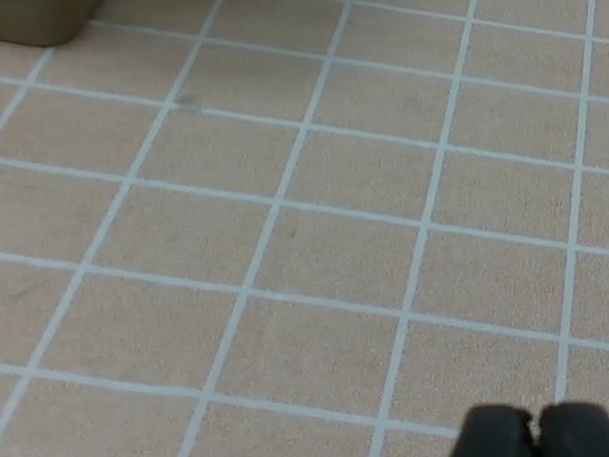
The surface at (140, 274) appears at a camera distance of 36.6 cm.
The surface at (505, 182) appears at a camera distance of 39.5 cm.
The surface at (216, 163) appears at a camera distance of 40.1 cm.
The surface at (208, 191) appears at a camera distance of 39.2 cm.
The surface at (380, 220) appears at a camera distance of 38.2 cm.
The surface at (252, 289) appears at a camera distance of 36.1 cm.
